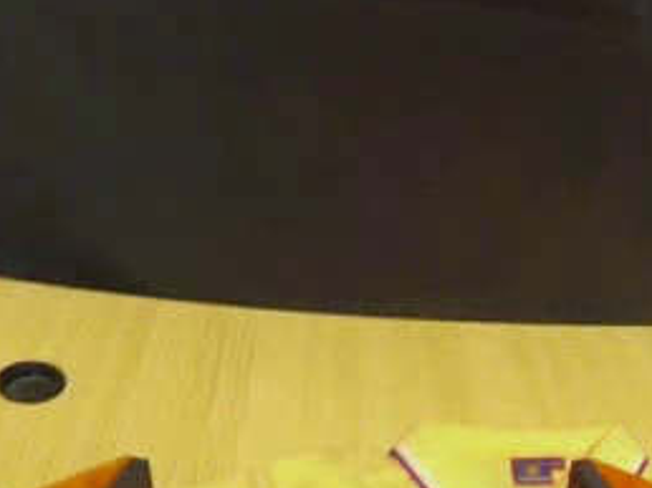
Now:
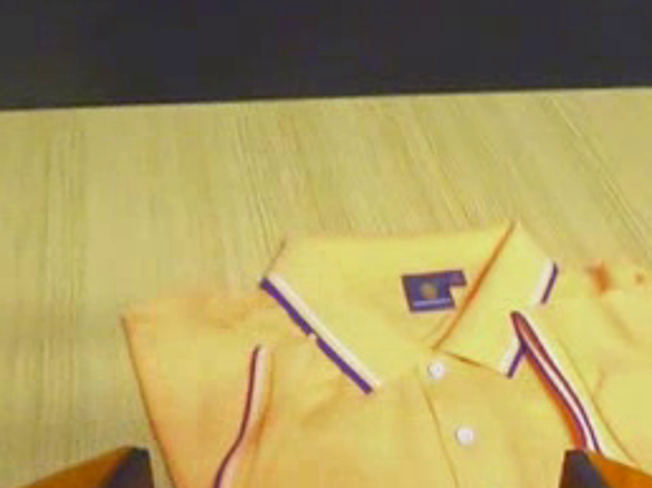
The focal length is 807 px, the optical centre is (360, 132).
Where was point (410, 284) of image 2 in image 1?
[517, 464]
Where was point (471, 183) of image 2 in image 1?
[585, 397]
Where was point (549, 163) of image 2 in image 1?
out of view
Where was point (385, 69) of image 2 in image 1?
[519, 294]
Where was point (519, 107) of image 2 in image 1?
[636, 333]
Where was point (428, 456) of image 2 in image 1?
out of view
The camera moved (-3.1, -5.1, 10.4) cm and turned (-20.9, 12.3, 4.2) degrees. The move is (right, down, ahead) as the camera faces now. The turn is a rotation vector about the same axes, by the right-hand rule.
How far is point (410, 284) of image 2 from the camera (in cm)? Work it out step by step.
Match in image 1: (517, 464)
Lens distortion: too large to triangulate
Depth ≈ 50.6 cm
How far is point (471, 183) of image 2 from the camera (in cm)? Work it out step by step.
Match in image 1: (585, 397)
Lens distortion: too large to triangulate
Depth ≈ 60.1 cm
